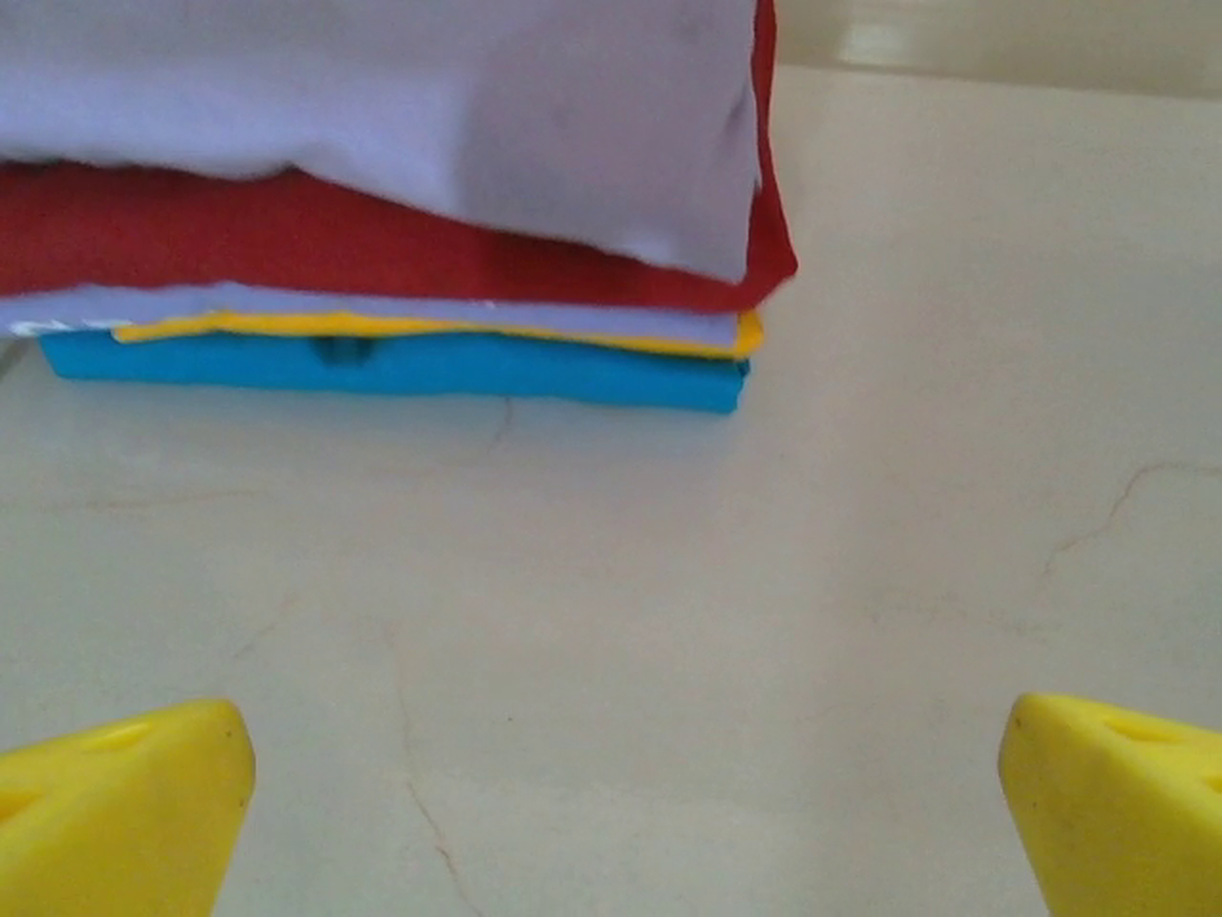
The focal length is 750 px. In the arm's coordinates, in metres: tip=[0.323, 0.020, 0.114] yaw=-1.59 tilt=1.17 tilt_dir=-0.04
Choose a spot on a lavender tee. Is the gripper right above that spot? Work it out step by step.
Lavender tee: pixel (421, 106)
Where the gripper would land: (601, 902)
Offset right in the image ≈ -0.047 m
Offset up in the image ≈ 0.141 m
Image right, in the arm's axes = (cos(yaw), sin(yaw)) = (cos(-1.59), sin(-1.59)) = (-0.019, -1.000)
Image up, in the arm's axes = (-sin(yaw), cos(yaw)) = (1.000, -0.019)
Move = offset right · image right + offset up · image up = -0.047 · (-0.019, -1.000) + 0.141 · (1.000, -0.019) = (0.142, 0.044) m
Target = tip + move = (0.323, 0.020) + (0.142, 0.044) = (0.465, 0.064) m
Length of the move = √(0.142² + 0.044²) = 0.149 m
Lined up (within 0.02 m)? 0.149 ≥ 0.02, so no
